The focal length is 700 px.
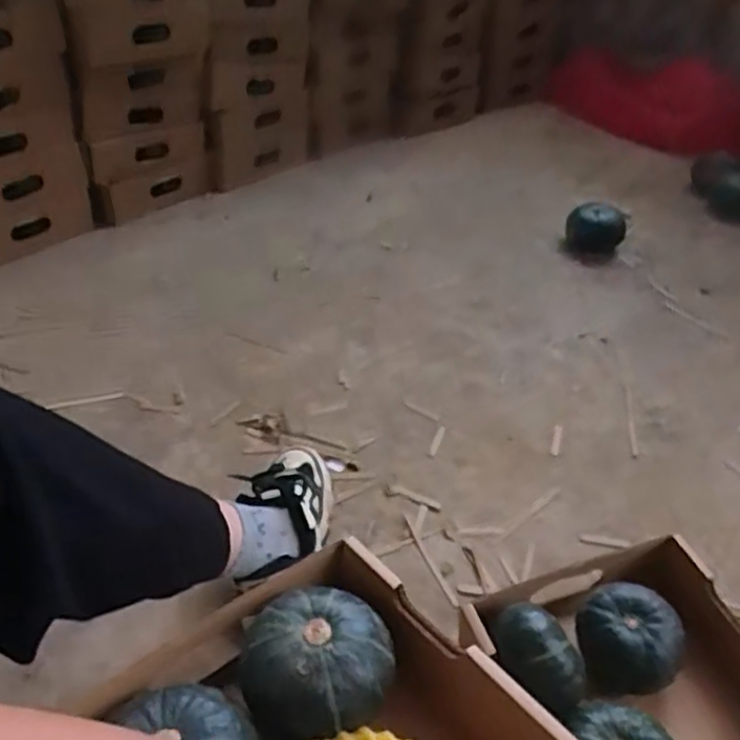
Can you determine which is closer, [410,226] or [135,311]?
[135,311]

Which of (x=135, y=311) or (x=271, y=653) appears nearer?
(x=271, y=653)

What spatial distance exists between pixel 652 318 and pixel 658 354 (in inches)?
4.31

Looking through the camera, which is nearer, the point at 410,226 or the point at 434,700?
the point at 434,700

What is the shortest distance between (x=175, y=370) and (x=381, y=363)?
33.0cm

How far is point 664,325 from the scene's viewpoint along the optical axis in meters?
1.170

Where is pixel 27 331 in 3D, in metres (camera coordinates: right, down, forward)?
(-0.540, -0.060, 1.103)

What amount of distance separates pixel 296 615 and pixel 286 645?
1.8cm

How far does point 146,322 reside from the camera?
3.616 feet

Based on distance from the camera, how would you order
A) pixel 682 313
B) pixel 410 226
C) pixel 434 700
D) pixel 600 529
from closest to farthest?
pixel 434 700
pixel 600 529
pixel 682 313
pixel 410 226

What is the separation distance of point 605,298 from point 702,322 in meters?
0.163

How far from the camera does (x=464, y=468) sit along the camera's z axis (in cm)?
89.1

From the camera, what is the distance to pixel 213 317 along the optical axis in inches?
43.22

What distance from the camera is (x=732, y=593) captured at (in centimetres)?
75.4

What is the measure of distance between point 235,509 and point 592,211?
37.16 inches

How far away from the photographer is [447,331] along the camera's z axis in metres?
1.099

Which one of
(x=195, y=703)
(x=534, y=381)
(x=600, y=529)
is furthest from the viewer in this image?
(x=534, y=381)

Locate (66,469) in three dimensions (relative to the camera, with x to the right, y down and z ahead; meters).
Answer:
(-0.204, 0.067, 0.470)

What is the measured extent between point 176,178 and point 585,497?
1028mm

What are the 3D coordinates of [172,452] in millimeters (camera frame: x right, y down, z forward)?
(-257, 107, 910)

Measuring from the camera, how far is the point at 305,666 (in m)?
0.392

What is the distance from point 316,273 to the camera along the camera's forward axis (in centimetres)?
126.0

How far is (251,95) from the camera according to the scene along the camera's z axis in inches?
53.80
